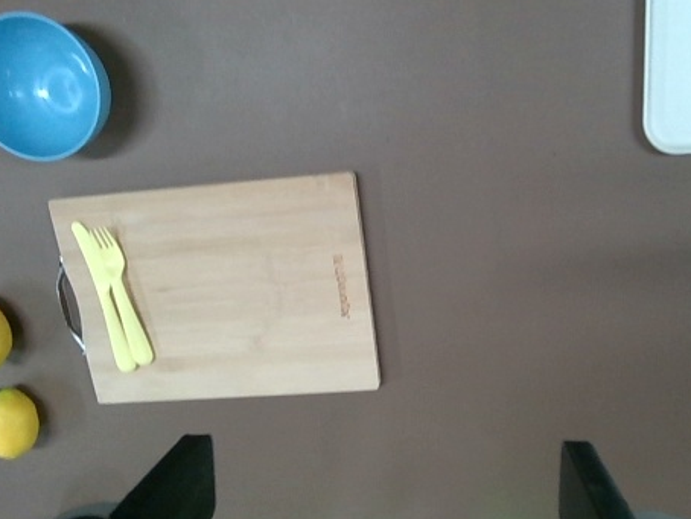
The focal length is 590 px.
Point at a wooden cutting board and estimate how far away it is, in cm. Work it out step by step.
Location: (245, 273)
Edges: (78, 306), (366, 280)
Size in pixels = sqrt((366 - 78)**2 + (306 - 280)**2) = 289 px
True size ~ 32.4 cm
Distance = focal length * true size / size in pixels = 590 * 32.4 / 289 = 66.1 cm
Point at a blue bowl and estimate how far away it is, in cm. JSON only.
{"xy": [35, 84], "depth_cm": 58.8}
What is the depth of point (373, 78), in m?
0.582
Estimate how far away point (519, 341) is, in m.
0.639
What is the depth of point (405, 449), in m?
0.680
